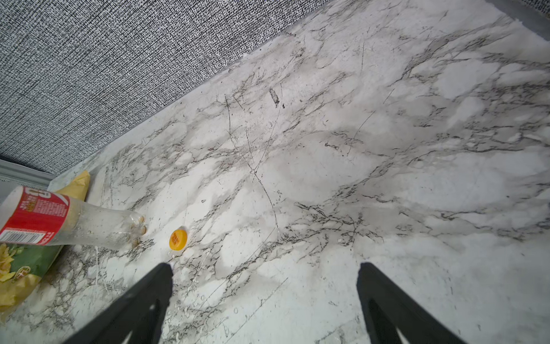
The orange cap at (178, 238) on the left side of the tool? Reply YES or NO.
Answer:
YES
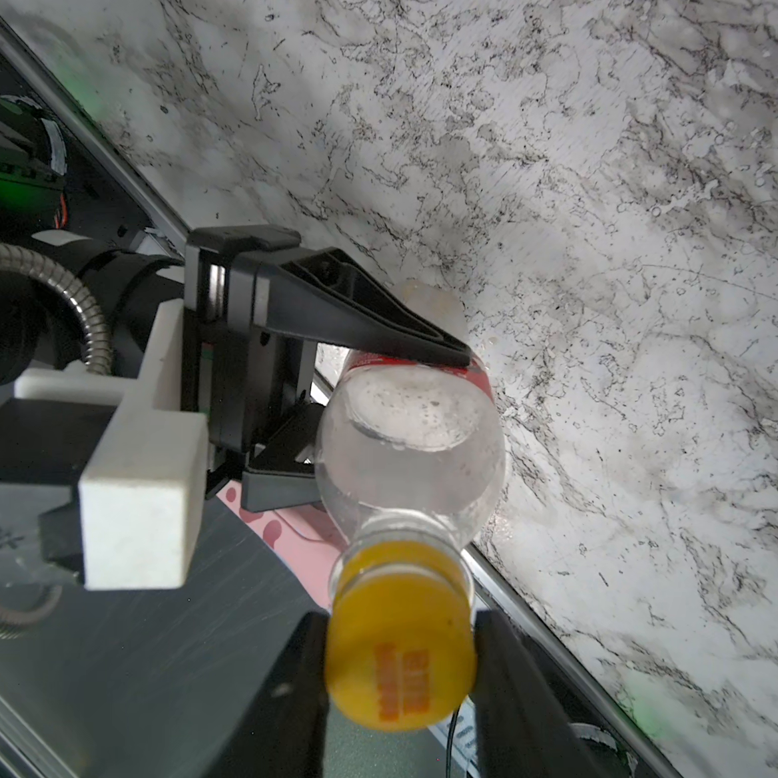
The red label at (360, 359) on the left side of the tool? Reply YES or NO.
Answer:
YES
